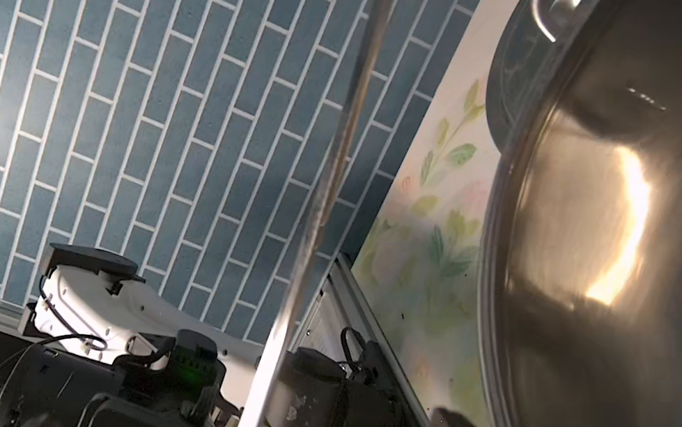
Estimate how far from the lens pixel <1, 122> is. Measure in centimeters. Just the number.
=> 59.5
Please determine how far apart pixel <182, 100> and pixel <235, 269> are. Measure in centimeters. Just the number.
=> 27.3
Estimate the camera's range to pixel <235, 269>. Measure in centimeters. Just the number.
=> 76.8
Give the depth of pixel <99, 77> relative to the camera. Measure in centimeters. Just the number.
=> 61.0
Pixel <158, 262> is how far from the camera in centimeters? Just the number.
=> 73.3
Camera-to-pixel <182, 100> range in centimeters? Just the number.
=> 65.3
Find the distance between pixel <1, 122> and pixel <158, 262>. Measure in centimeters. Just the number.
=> 31.5
